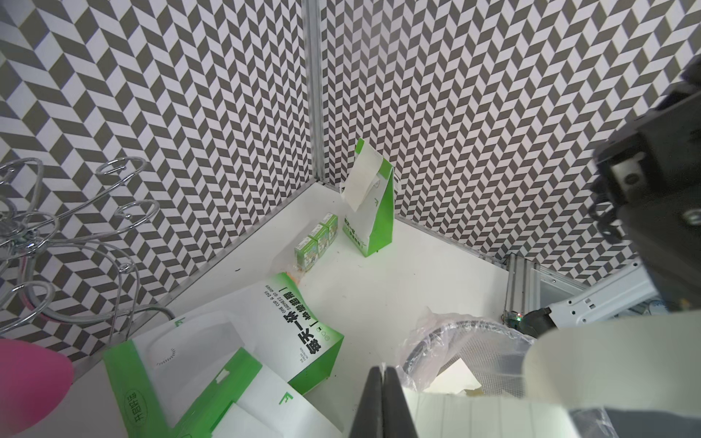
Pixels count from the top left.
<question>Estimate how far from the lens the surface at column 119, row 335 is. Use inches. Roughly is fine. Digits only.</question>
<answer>19</answer>
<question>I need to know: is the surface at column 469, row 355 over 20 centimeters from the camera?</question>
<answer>Yes.</answer>
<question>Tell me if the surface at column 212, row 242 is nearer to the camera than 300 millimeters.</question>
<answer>No.</answer>
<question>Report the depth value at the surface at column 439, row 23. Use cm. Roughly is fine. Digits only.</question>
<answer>51</answer>
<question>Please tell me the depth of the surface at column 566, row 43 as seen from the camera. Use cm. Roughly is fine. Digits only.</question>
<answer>46</answer>
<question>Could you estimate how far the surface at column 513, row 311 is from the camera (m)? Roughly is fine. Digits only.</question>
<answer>0.62</answer>
